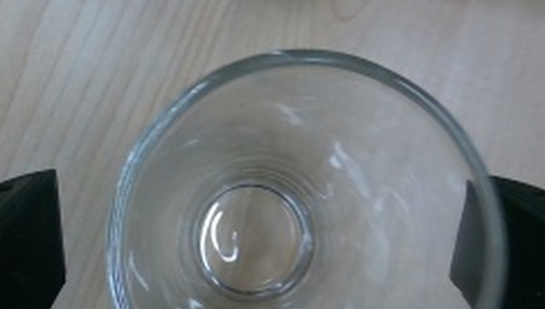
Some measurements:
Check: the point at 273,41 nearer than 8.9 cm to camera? Nope.
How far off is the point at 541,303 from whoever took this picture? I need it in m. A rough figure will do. 0.08 m.
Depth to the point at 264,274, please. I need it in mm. 183 mm.
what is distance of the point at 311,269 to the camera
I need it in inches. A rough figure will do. 7 in.
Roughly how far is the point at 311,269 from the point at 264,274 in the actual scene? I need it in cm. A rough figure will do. 2 cm.
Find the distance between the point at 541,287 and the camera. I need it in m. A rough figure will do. 0.08 m.
